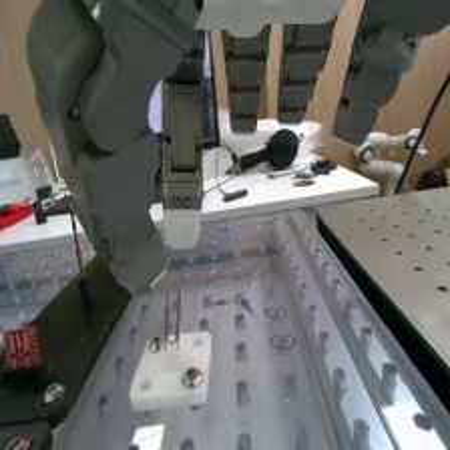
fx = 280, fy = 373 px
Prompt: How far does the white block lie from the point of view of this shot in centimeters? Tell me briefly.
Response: About 13.8 centimeters.

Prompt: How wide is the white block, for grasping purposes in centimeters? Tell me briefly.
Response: Roughly 4.0 centimeters.

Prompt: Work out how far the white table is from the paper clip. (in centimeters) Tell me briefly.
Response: Roughly 54.0 centimeters in a straight line.

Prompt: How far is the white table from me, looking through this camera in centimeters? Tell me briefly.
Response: About 70.8 centimeters from the camera.

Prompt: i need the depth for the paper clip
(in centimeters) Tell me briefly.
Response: Looks like 19.6 centimeters.

